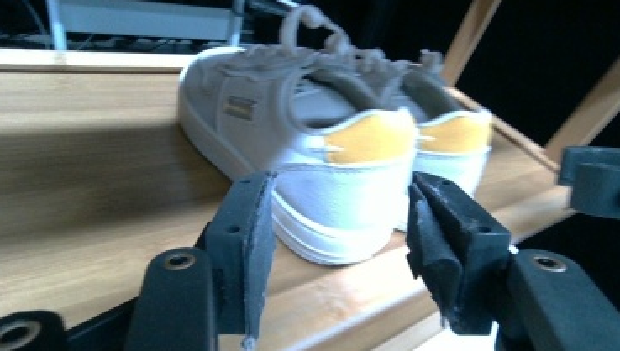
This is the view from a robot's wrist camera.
- Now determine: the point at 514,178 or the point at 472,9, which is farther from the camera?
a. the point at 514,178 b. the point at 472,9
- b
- Now determine: the point at 147,19 or the point at 96,348, which is farther from the camera?
a. the point at 96,348 b. the point at 147,19
- b
- Now determine: the point at 24,163 or the point at 434,247, which is farther from the camera?
a. the point at 434,247 b. the point at 24,163
- b
- Give me the depth of the point at 414,170.
a. 17.5 centimeters b. 84.4 centimeters c. 8.0 centimeters d. 38.4 centimeters
- a
- what's the real distance the point at 96,348 to the point at 514,178
a. 29.3 centimeters b. 125.1 centimeters c. 14.2 centimeters d. 60.5 centimeters
- a
- I'm wondering how far the point at 472,9 is from the point at 414,170.
a. 13.3 centimeters b. 25.7 centimeters c. 49.5 centimeters d. 6.9 centimeters
- b
- Kindly provide the distance between the point at 434,247 and the point at 24,163.
a. 24.7 centimeters b. 12.5 centimeters c. 8.9 centimeters d. 17.6 centimeters
- d
